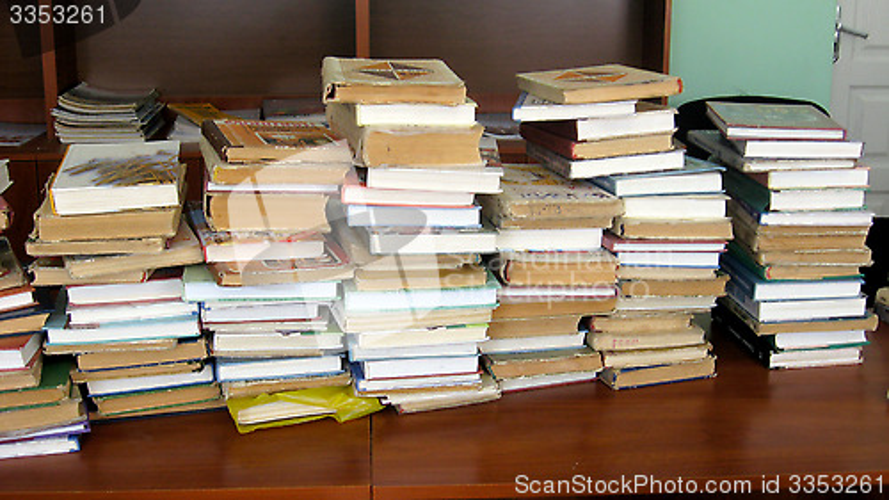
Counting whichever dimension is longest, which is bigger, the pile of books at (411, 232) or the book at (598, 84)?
pile of books

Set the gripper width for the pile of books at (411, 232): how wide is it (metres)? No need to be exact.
0.2

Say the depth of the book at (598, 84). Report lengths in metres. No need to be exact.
2.0

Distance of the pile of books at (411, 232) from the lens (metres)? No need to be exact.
1.9

